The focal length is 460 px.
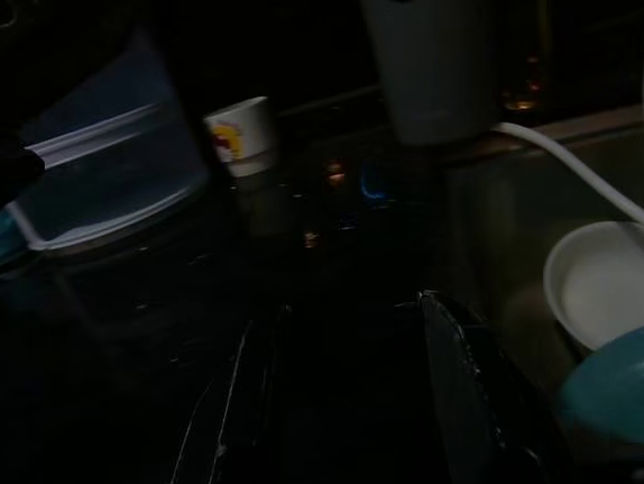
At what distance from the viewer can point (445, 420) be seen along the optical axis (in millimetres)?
89

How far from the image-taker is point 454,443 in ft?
0.27

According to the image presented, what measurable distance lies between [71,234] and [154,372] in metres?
0.30

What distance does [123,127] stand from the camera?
45.7cm

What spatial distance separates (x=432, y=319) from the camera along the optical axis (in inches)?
4.10

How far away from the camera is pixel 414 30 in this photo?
39.5cm

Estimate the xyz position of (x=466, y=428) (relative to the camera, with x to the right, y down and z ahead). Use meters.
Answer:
(0.025, 0.032, 0.078)

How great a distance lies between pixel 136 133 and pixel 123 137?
0.01 m

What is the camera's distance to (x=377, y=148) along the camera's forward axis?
1.660ft

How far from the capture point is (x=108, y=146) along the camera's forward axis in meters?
0.47

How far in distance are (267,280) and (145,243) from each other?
0.739 feet

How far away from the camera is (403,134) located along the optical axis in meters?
0.45

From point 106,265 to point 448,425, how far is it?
1.413ft

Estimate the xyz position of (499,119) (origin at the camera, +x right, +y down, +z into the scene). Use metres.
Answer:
(0.169, -0.117, 0.434)

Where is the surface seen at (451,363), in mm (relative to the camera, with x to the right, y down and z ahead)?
(25, 23, 88)

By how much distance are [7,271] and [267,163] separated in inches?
12.46

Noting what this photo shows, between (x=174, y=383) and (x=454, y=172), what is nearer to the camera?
(x=174, y=383)

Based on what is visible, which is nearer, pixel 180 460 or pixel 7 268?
pixel 180 460

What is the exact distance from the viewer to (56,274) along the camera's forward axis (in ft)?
1.51

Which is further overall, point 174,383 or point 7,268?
point 7,268

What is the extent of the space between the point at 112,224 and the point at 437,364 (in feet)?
1.52

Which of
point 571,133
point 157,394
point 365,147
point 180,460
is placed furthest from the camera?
point 365,147

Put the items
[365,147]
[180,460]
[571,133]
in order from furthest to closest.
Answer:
1. [365,147]
2. [571,133]
3. [180,460]
